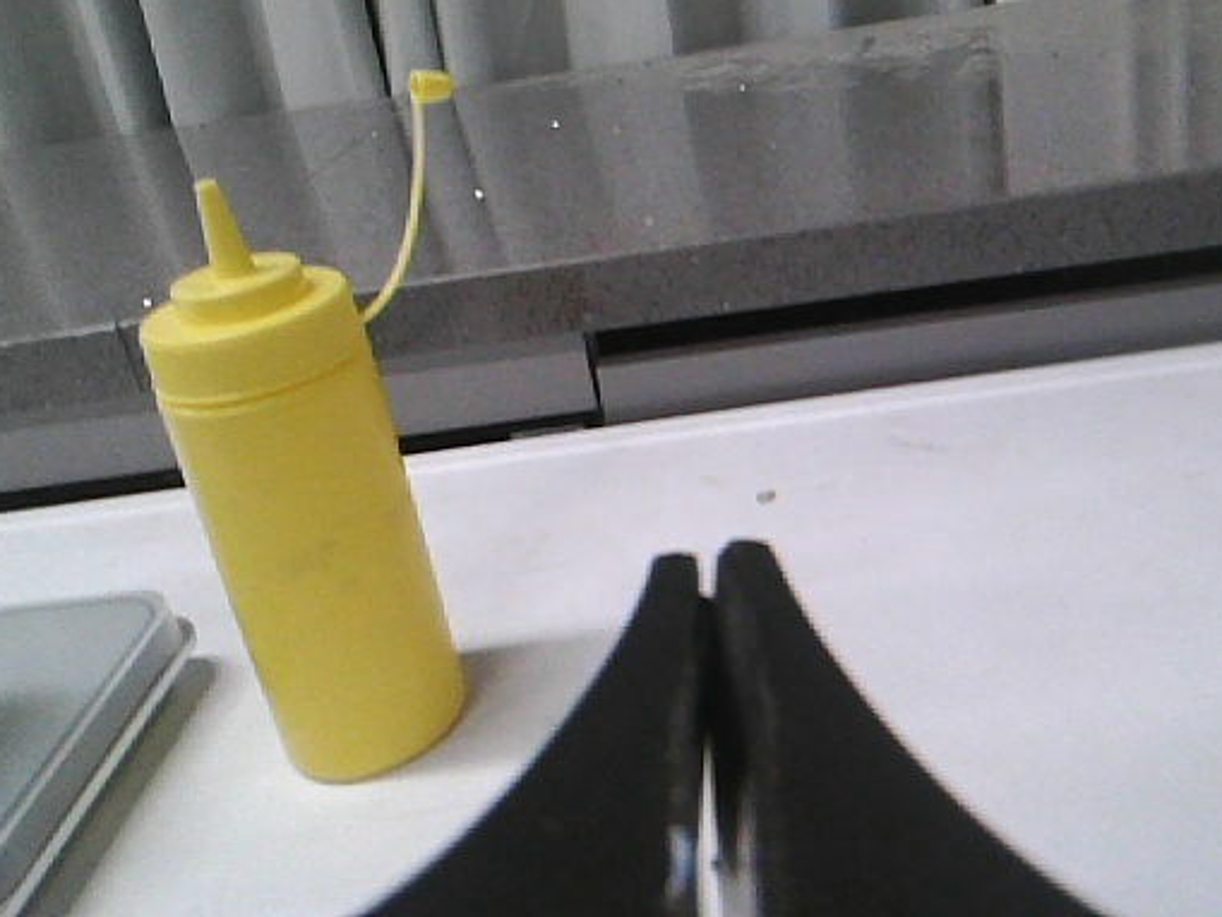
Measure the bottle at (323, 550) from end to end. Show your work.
Real span ≈ 19.7 cm
Endpoints: (201, 184), (395, 767)
Span in pixels = √((395 − 201)² + (767 − 184)²) = 614 px
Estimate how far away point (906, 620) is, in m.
0.433
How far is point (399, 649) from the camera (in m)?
0.381
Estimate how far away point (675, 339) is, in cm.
62.6
